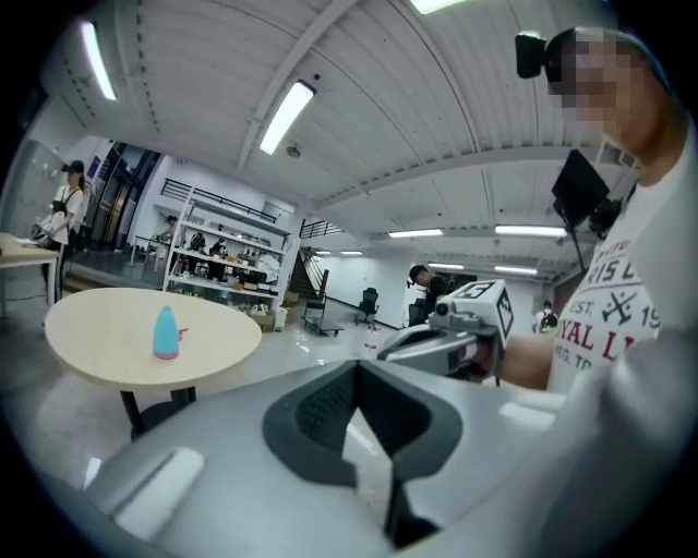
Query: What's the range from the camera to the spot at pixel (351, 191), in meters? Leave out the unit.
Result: 2.923
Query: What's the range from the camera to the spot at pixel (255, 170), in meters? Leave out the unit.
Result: 2.654
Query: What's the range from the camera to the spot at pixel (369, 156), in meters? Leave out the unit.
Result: 1.999
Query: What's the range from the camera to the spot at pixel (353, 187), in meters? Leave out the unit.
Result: 2.896
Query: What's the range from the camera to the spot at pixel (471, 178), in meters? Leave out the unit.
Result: 1.798
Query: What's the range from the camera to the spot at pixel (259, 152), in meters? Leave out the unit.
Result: 2.109
